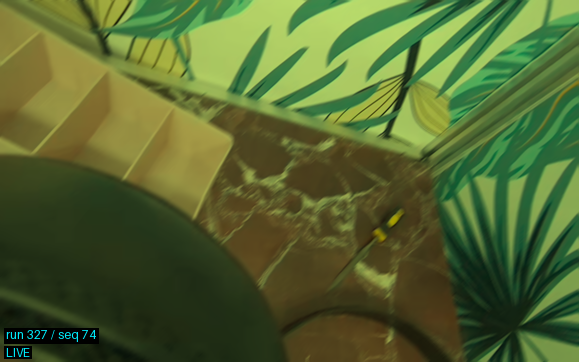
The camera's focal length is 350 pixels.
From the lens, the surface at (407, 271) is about 0.49 metres away.
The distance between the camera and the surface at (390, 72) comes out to 0.51 metres.
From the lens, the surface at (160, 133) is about 0.36 metres away.
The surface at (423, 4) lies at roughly 0.43 metres from the camera.
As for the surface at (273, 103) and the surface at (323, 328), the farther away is the surface at (273, 103).
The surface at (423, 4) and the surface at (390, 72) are 0.09 metres apart.
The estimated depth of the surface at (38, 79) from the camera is 0.37 metres.
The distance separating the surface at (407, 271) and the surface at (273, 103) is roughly 0.30 metres.
